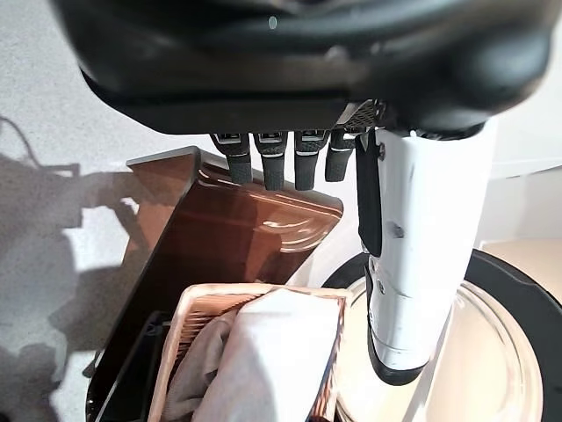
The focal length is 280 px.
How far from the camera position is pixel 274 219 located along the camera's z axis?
16.48 inches

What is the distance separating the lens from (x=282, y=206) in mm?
407

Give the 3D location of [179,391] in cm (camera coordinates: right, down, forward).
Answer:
(-10.1, 17.4, 26.6)

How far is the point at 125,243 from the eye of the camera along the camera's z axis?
532mm

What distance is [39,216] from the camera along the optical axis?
454 mm

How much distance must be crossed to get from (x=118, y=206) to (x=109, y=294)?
0.528ft

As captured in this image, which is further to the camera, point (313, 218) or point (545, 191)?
point (545, 191)

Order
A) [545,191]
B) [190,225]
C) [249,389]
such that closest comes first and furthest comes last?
1. [249,389]
2. [190,225]
3. [545,191]

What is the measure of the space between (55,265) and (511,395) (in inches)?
26.39

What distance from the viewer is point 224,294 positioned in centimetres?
28.8

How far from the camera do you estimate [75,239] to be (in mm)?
482

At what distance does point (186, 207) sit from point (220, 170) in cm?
5.9

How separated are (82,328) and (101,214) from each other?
19.6 centimetres

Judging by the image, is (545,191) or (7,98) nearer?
(7,98)

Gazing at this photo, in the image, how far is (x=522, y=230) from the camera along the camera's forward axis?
3.303 feet

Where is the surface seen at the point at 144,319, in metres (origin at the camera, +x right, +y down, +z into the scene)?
(-0.210, 0.166, 0.415)

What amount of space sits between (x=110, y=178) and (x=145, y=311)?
0.876ft

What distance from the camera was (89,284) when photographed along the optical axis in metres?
0.488

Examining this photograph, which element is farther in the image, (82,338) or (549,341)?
(82,338)

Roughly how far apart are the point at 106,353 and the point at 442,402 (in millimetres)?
491

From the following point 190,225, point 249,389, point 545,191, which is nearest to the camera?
point 249,389

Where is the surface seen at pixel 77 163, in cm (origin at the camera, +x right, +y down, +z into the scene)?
(-36.7, -7.6, 49.4)

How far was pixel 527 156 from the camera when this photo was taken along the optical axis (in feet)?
4.874
